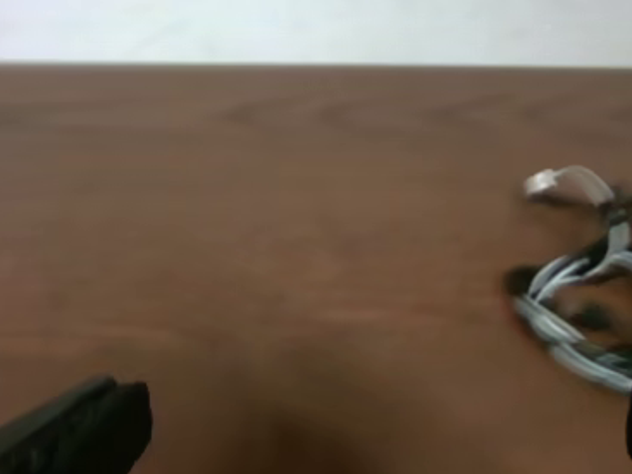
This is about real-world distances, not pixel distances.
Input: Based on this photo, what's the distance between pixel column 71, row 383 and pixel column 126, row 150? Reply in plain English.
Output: ~8.7in
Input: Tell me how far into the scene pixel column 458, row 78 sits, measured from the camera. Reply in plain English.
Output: The camera is 23.4in from pixel column 458, row 78.
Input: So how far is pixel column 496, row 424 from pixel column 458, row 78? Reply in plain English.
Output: Roughly 15.9in.
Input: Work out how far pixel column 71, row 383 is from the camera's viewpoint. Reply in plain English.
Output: Roughly 13.3in from the viewpoint.
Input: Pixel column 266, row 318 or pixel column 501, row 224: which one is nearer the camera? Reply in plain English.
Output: Pixel column 266, row 318 is nearer the lens.
